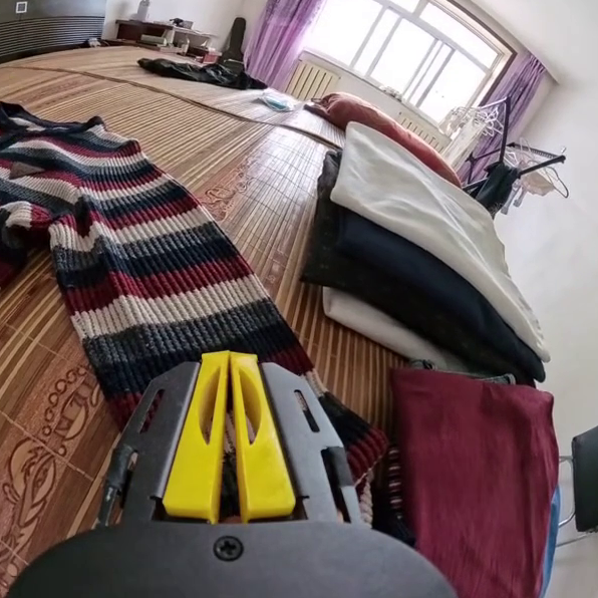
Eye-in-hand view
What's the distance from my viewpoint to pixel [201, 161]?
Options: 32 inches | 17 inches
17 inches

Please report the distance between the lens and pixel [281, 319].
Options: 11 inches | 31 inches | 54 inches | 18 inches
11 inches

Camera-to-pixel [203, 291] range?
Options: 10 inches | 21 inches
10 inches

